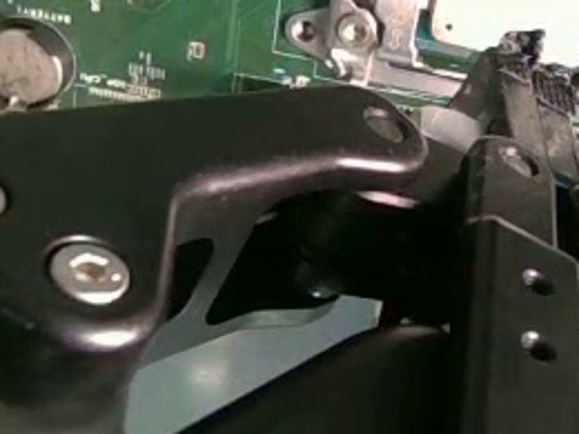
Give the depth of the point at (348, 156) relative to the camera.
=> ~103 mm.
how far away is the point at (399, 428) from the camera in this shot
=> ~79 mm.
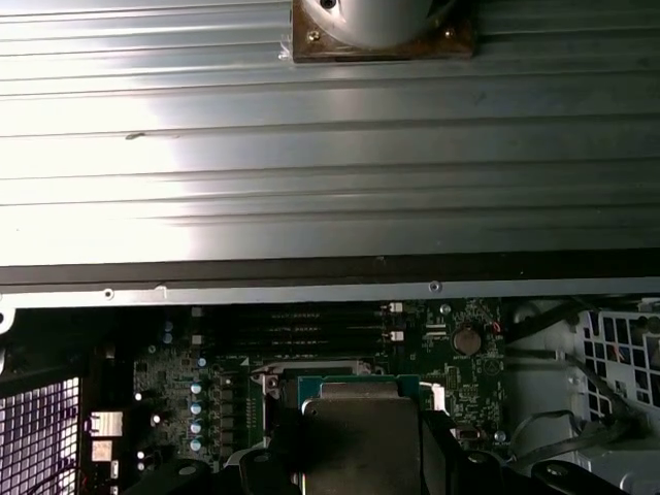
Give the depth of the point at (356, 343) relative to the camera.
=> ~311 mm.
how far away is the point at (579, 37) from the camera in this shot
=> ~362 mm.
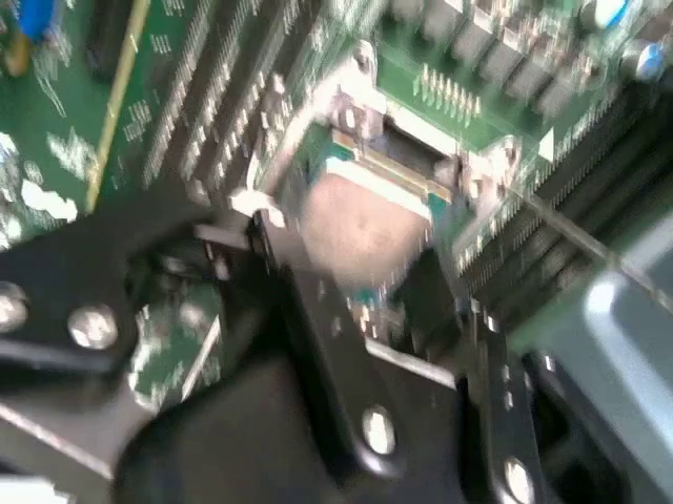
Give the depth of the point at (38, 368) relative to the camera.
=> ~55 mm.
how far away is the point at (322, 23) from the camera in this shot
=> ~117 mm.
